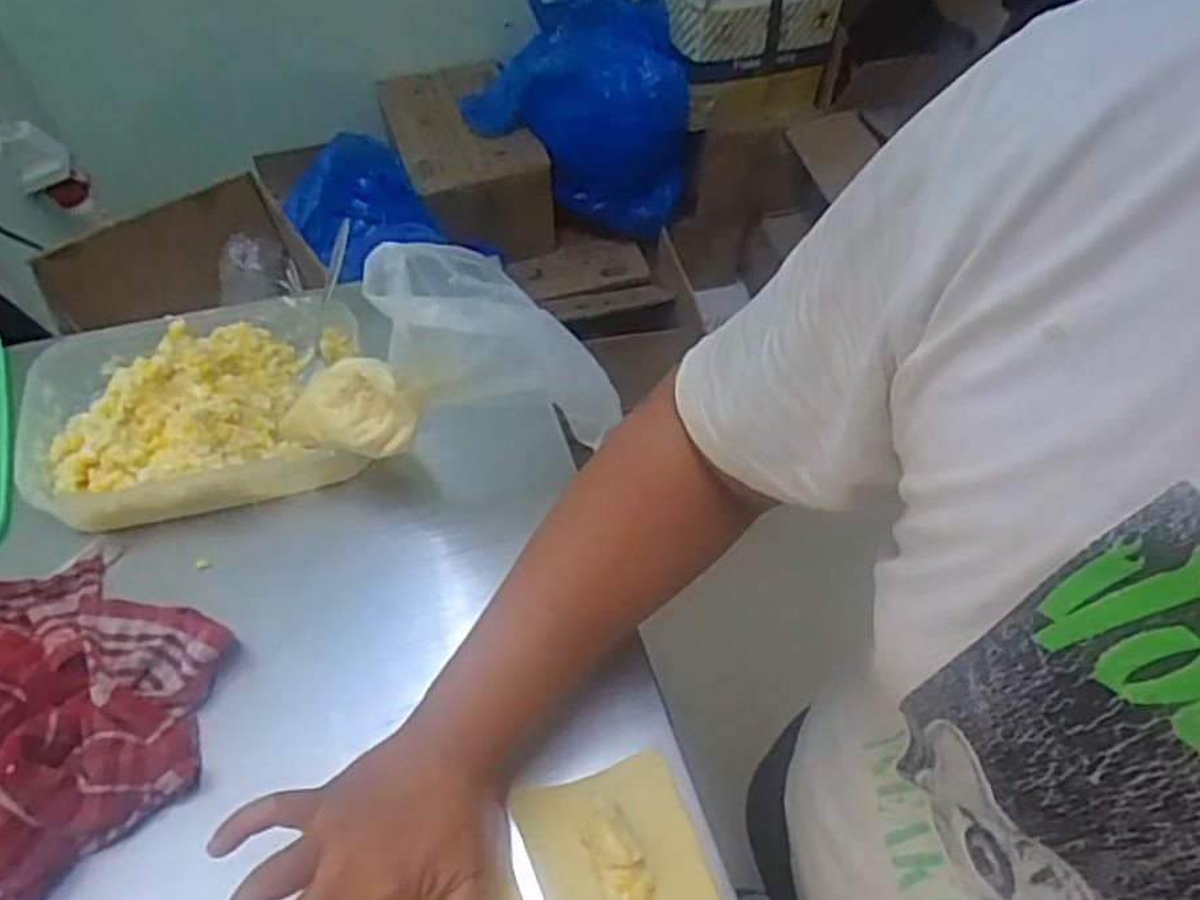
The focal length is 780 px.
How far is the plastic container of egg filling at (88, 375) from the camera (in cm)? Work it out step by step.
Edges: (18, 416), (360, 348)
Actual size ≈ 27.9 cm
Size in pixels = √((360 − 18)² + (416 − 348)²) = 349 px
Depth = focal length × actual size ÷ size in pixels = 780 × 27.9 ÷ 349 = 62.4 cm
